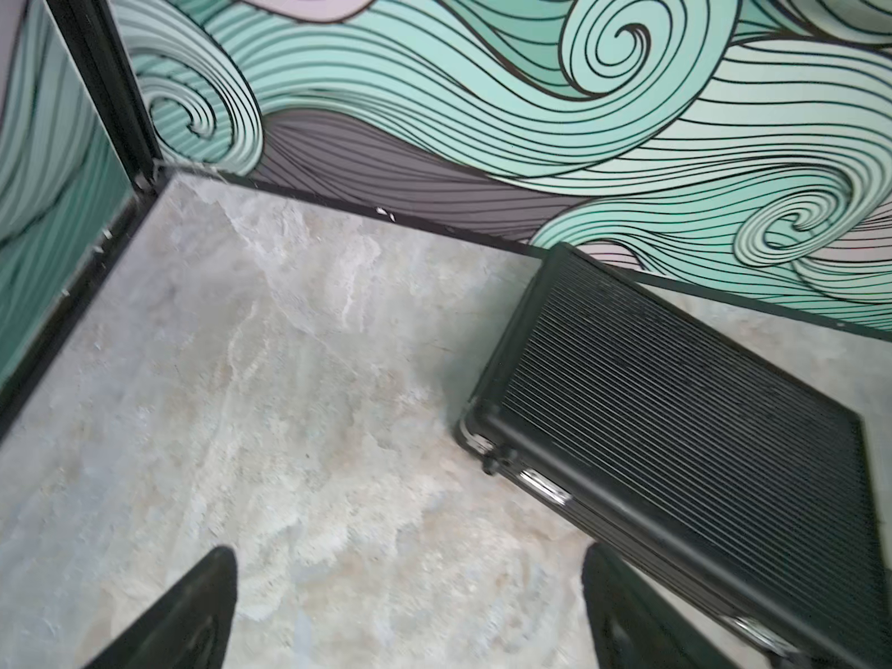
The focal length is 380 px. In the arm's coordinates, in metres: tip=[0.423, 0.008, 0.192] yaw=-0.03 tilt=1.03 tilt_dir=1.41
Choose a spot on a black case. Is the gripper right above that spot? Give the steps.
Black case: at (668, 440)
Where the gripper would land: (352, 577)
Error right in the picture: about 0.218 m
Error up in the picture: about 0.078 m
Picture right, in the arm's axes = (cos(yaw), sin(yaw)) = (cos(-0.03), sin(-0.03)) = (1.000, -0.030)
Picture up, in the arm's axes = (-sin(yaw), cos(yaw)) = (0.030, 1.000)
Move = error right * picture right + error up * picture up = 0.218 * (1.000, -0.030) + 0.078 * (0.030, 1.000) = (0.220, 0.071) m
Target = tip + move = (0.423, 0.008) + (0.220, 0.071) = (0.643, 0.079) m
Length of the move = sqrt(0.220^2 + 0.071^2) = 0.231 m
Lined up (within 0.02 m)? 0.231 >= 0.02, so no
